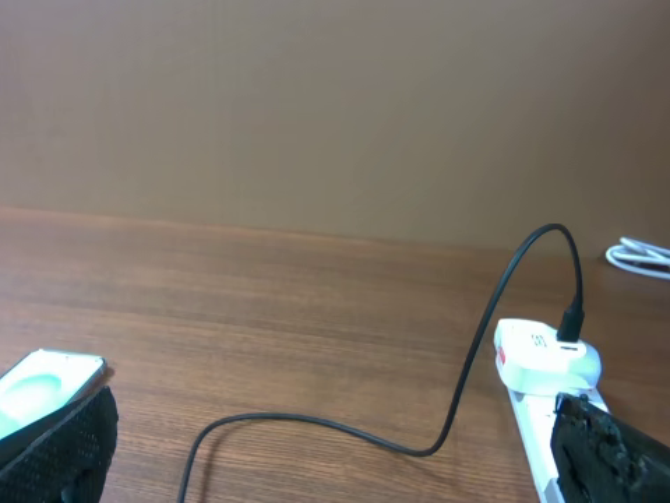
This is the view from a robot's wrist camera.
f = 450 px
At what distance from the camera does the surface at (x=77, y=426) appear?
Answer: 8.1 cm
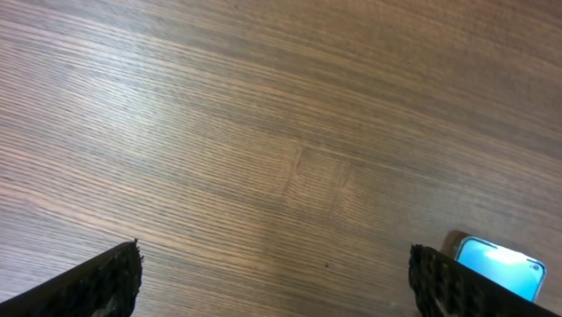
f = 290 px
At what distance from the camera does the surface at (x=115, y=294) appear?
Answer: 8.2 cm
